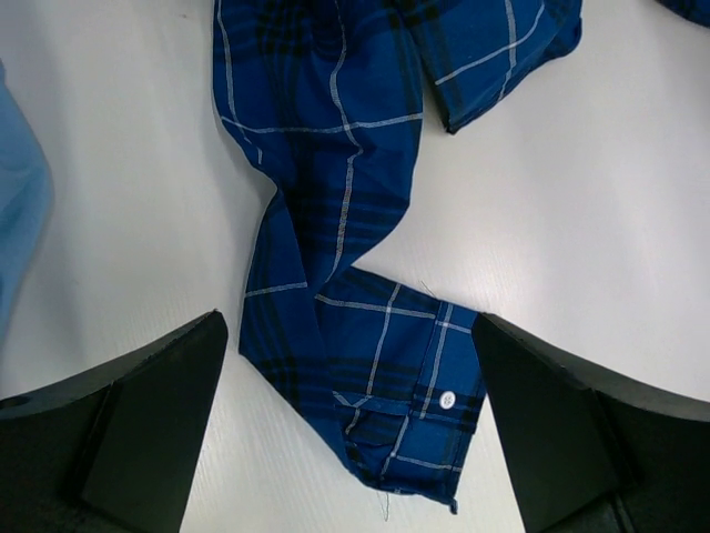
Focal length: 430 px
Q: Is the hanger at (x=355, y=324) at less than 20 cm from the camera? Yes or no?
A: I'd need a view that shows the hanger, and this one doesn't.
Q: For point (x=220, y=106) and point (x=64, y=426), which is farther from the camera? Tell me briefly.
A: Point (x=220, y=106) is the more distant one.
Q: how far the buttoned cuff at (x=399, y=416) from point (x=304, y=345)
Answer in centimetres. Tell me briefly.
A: roughly 8.9 cm
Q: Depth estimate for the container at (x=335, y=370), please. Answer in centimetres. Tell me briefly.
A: The camera can't see the container from here.
